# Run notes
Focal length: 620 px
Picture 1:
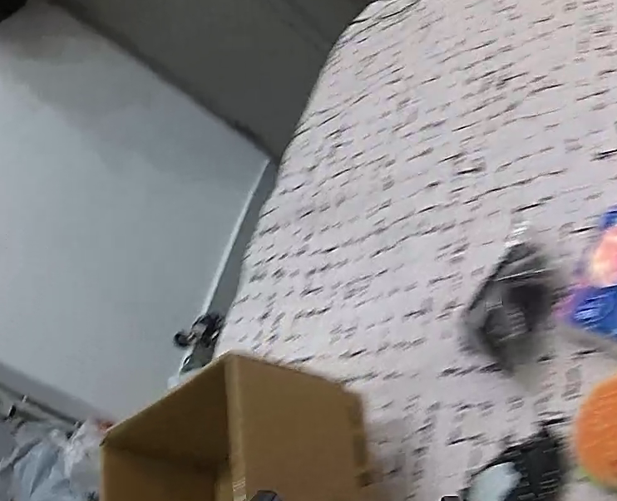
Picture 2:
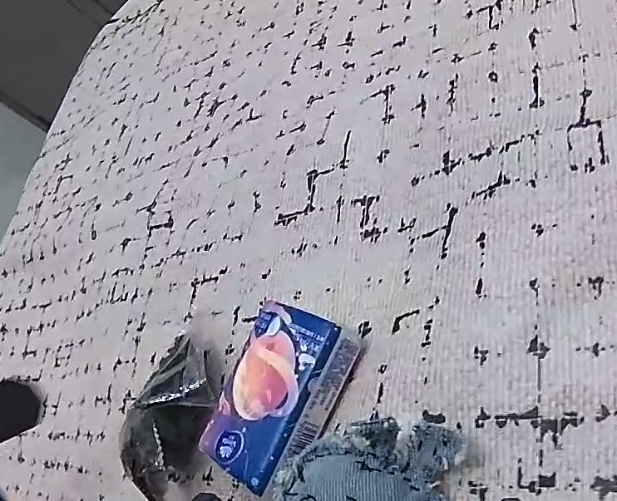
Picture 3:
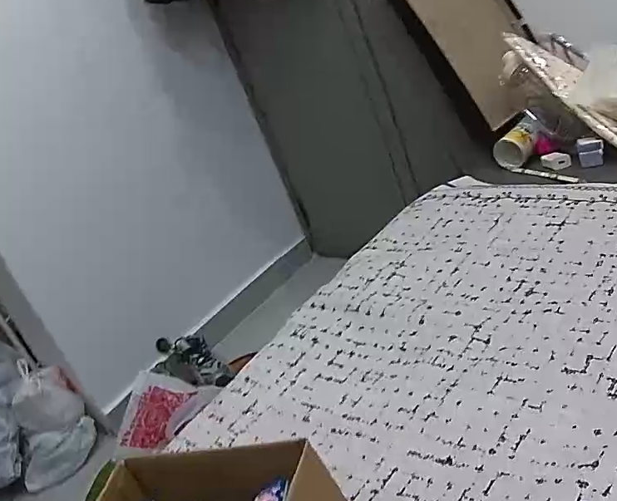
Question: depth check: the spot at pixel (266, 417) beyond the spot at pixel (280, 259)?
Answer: no

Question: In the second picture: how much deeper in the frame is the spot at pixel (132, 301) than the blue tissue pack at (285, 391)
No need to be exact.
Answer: 143 mm

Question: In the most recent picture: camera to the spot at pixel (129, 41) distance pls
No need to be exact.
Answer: 1566 mm

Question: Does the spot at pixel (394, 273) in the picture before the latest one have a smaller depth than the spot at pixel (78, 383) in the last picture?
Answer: yes

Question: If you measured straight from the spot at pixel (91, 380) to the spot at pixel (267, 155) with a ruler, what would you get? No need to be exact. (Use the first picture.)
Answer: 844 mm

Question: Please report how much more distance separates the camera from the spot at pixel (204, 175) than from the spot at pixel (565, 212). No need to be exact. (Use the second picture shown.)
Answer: 177 mm

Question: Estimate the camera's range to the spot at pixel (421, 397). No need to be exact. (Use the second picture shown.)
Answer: 199 mm

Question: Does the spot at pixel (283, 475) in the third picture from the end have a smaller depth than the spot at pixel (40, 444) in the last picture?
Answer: yes

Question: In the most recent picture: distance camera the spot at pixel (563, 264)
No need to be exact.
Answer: 666 mm

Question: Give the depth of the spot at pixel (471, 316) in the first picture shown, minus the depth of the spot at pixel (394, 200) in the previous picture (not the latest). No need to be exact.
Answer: 57 mm

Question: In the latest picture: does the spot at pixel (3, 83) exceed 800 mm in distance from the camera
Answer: yes

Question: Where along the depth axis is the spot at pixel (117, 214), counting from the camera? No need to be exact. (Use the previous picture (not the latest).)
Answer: 426 mm

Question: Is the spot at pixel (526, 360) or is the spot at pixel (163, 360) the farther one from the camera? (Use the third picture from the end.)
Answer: the spot at pixel (163, 360)

